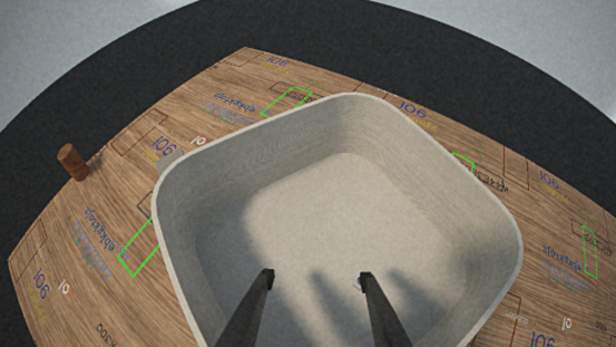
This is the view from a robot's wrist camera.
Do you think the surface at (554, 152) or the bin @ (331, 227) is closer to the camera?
The bin @ (331, 227)
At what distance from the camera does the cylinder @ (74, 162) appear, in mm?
Approximately 250 millimeters
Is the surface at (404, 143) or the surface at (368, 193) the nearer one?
The surface at (404, 143)
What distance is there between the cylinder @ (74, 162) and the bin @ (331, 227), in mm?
Approximately 342 millimeters
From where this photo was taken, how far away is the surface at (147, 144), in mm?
Approximately 313 millimeters
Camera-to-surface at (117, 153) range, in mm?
Approximately 304 millimeters
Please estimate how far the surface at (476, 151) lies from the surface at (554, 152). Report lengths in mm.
Approximately 2286 millimeters
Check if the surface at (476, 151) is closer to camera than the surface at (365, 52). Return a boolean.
True
